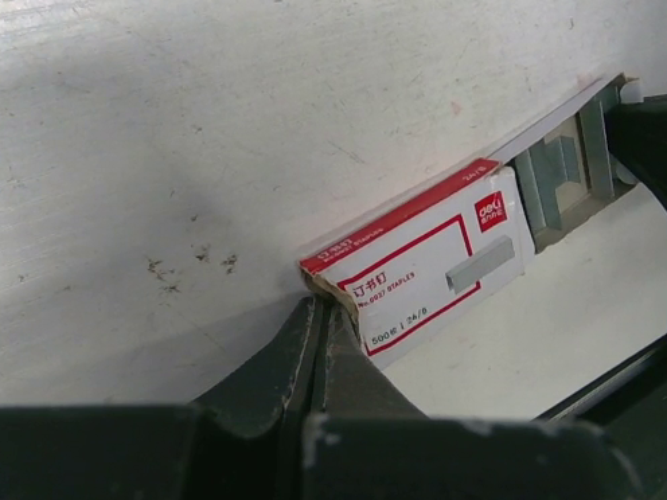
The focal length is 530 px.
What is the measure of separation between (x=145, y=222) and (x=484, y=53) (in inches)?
4.19

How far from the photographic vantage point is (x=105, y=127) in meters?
0.12

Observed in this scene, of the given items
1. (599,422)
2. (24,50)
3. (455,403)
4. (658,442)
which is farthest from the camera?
(658,442)

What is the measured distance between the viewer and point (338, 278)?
0.14 metres

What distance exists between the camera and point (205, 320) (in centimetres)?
13.8

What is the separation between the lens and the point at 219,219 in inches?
5.22

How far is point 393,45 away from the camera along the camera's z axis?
0.14 metres

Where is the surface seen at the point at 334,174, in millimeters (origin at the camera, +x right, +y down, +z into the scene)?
(0, -20, 143)

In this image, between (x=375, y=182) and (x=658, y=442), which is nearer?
(x=375, y=182)

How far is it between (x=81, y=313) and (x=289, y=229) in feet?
0.18

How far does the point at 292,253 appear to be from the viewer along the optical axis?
144mm

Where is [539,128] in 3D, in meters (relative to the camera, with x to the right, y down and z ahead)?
(0.067, -0.039, 0.170)

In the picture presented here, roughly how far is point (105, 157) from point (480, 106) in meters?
0.11

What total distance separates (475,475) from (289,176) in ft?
0.37

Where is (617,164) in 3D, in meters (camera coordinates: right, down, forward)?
(0.100, -0.030, 0.184)

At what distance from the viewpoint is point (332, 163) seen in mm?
142

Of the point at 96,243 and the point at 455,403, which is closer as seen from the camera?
the point at 96,243

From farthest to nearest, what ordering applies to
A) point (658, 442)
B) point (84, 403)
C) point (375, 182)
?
point (658, 442), point (375, 182), point (84, 403)

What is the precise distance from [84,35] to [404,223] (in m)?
0.09

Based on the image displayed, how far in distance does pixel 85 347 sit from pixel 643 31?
0.20 metres

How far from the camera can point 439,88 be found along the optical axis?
151 millimetres

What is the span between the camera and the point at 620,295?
21.8 cm
